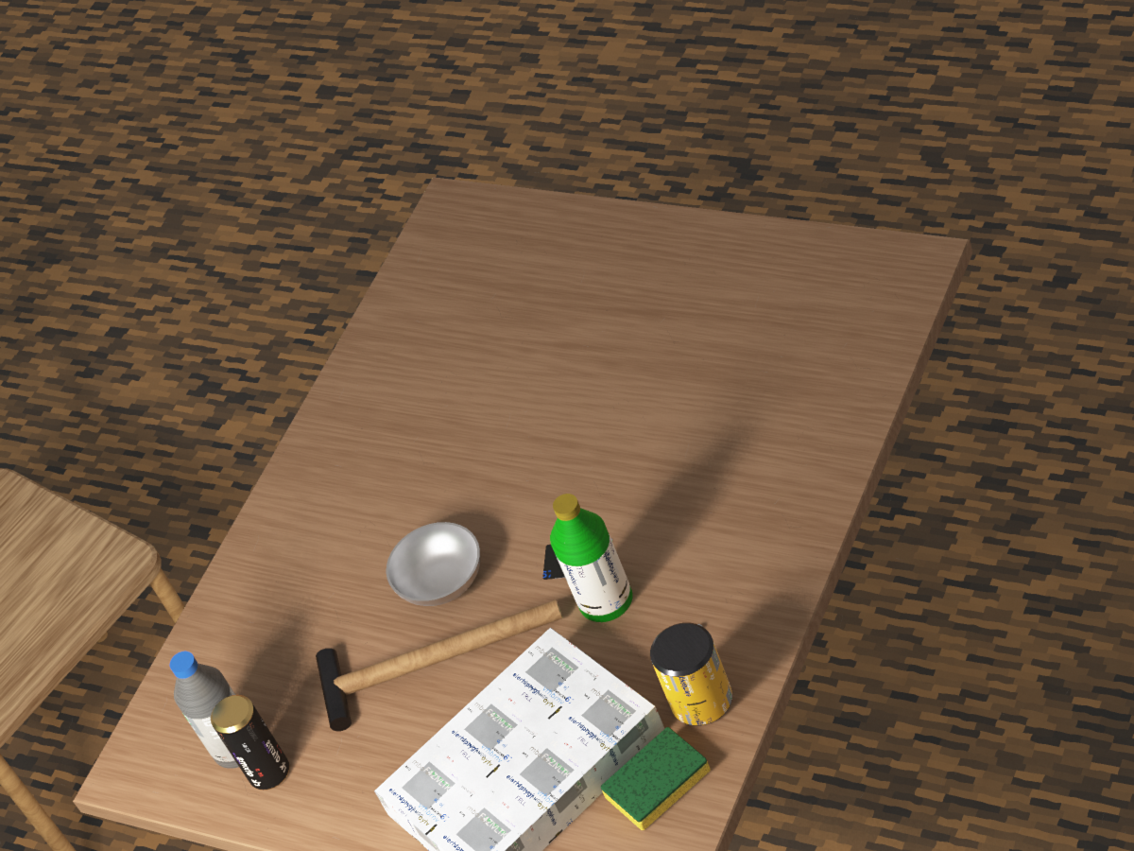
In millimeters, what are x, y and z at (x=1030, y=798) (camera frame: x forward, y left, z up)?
(3820, -698, -561)

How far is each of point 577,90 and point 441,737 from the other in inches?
95.19

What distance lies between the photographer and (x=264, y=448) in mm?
4715

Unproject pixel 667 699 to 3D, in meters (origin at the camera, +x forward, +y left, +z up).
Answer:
(2.930, -0.116, -0.316)

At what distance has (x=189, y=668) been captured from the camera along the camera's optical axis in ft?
9.705

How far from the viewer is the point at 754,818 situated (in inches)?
154.50

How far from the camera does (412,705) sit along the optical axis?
10.067ft

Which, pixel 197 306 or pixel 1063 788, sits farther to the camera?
pixel 197 306

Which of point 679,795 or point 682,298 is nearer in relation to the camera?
point 679,795

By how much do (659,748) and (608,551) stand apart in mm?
247

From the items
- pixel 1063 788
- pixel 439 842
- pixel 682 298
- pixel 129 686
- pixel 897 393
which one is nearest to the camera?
pixel 439 842

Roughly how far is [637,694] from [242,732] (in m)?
0.462

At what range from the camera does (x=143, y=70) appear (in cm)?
555.5

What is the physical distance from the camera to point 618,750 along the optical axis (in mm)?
2897

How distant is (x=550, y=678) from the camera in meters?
2.971

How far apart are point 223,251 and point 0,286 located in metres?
0.491

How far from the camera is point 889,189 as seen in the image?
4.722 m
